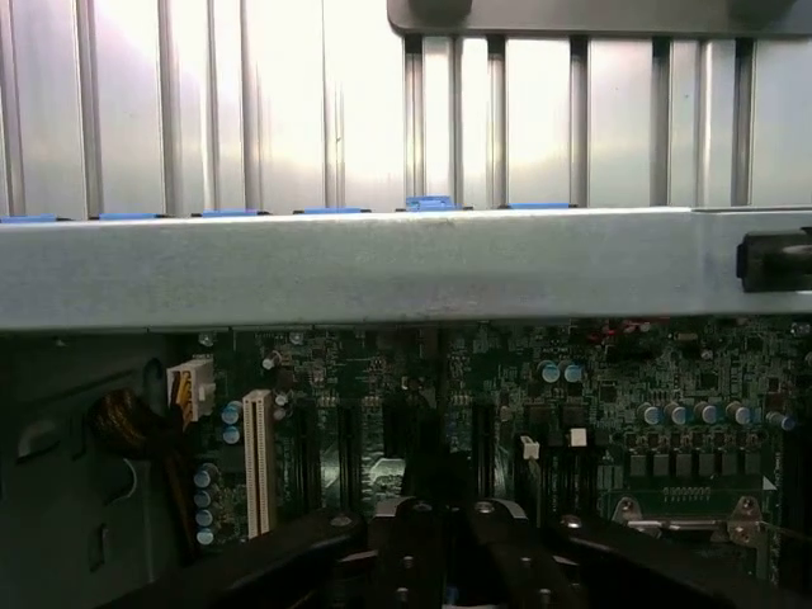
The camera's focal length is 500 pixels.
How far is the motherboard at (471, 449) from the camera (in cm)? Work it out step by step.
Actual span ≈ 27.4 cm
Endpoints: (193, 449), (782, 449)
Span in pixels = 782 - 193 = 589 px
Depth = focal length × actual span / span in pixels = 500 × 27.4 / 589 = 23.3 cm
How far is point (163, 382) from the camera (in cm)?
21.8
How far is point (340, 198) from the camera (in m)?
0.244
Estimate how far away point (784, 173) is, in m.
0.240
